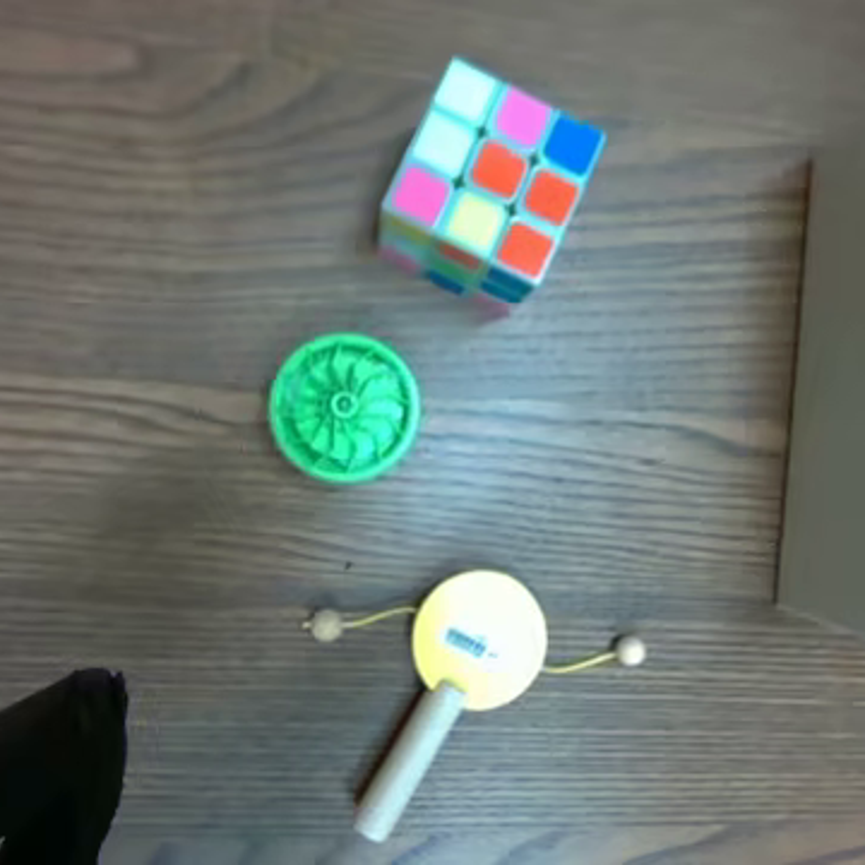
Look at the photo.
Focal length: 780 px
If the colour cube near 493,171 were picked up and set down at the green disc, it would have traveled across the image to the left.
Sliding the colour cube near 493,171 over to the handle would move it in the image in this vertical direction: down.
The vertical direction in the picture that takes the green disc to the colour cube near 493,171 is up.
Direction to move the gripper sideways, away from the handle: right.
